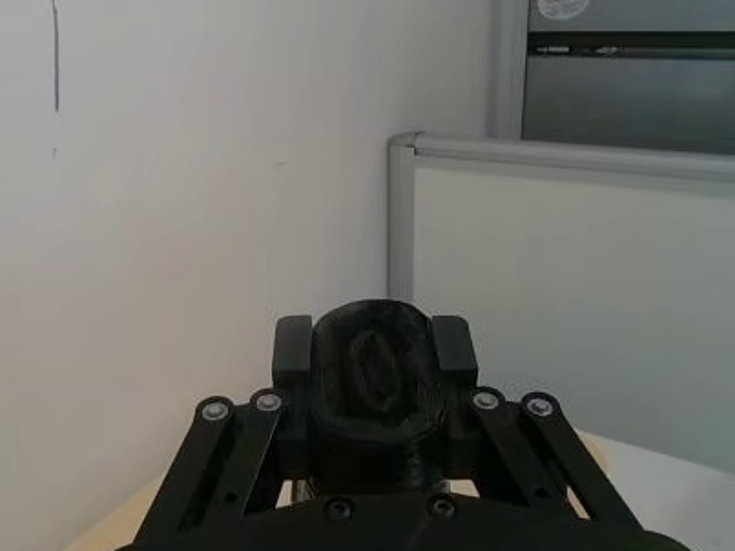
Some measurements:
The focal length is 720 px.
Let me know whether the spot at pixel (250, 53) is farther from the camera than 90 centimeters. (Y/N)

N.

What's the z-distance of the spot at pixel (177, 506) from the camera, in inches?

Roughly 5.3 inches.

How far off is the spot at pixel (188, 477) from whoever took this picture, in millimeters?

Roughly 142 millimeters.

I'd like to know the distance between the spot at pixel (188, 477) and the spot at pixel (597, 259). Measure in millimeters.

Roughly 685 millimeters.

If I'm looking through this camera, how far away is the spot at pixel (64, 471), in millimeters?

Roughly 494 millimeters.

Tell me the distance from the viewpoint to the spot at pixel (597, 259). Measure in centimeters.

Roughly 76.5 centimeters.

